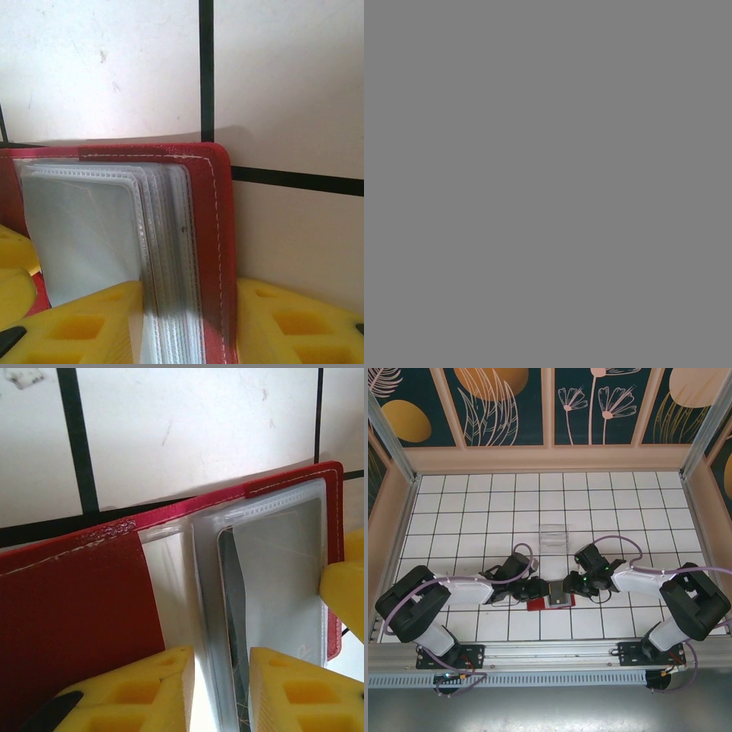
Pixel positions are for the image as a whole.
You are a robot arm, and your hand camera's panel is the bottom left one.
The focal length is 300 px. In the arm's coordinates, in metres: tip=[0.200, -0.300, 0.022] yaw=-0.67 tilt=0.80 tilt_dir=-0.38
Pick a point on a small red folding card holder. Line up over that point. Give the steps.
Small red folding card holder: pixel (68, 596)
Where the gripper would land: (210, 653)
Offset right in the image ≈ -0.039 m
Offset up in the image ≈ 0.030 m
Image right, in the arm's axes = (cos(yaw), sin(yaw)) = (cos(-0.67), sin(-0.67)) = (0.784, -0.621)
Image up, in the arm's axes = (-sin(yaw), cos(yaw)) = (0.621, 0.784)
Move = offset right · image right + offset up · image up = -0.039 · (0.784, -0.621) + 0.030 · (0.621, 0.784) = (-0.012, 0.048) m
Goal = tip + move = (0.200, -0.300) + (-0.012, 0.048) = (0.188, -0.252) m
Distance to move = √((-0.012)² + 0.048²) = 0.049 m
Lined up before the move (within 0.02 m)? 0.049 ≥ 0.02, so no
